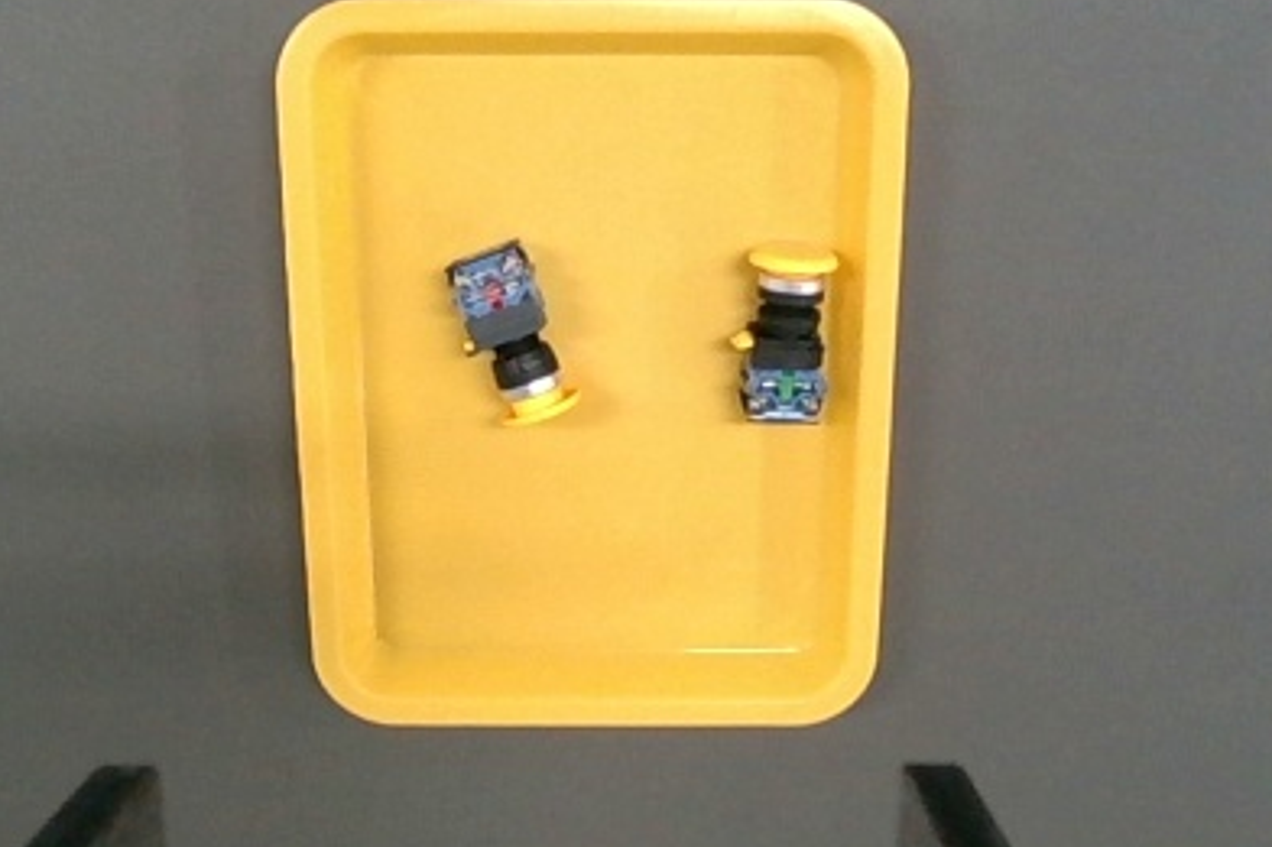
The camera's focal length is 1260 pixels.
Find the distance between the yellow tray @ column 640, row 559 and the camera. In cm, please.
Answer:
60.8 centimeters
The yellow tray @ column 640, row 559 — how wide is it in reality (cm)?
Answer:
26.3 centimeters
